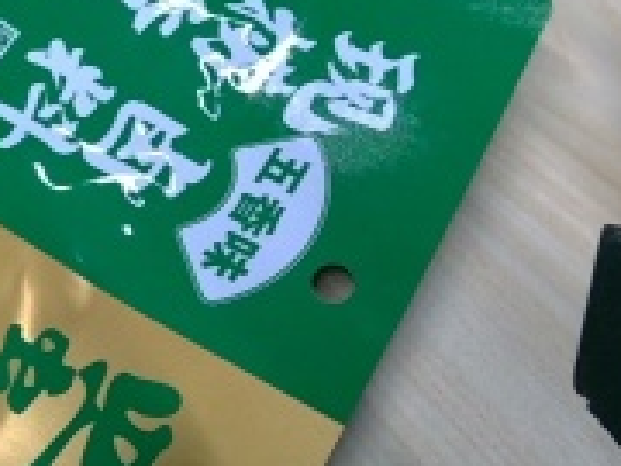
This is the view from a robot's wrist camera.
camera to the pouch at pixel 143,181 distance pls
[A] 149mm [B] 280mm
[A]
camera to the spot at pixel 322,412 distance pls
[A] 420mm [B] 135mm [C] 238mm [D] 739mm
[B]
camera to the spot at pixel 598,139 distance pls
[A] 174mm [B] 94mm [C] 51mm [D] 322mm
[A]
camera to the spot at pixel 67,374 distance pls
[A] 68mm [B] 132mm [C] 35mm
[B]
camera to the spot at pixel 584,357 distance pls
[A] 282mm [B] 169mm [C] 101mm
[C]
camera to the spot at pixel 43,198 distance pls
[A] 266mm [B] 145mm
[B]
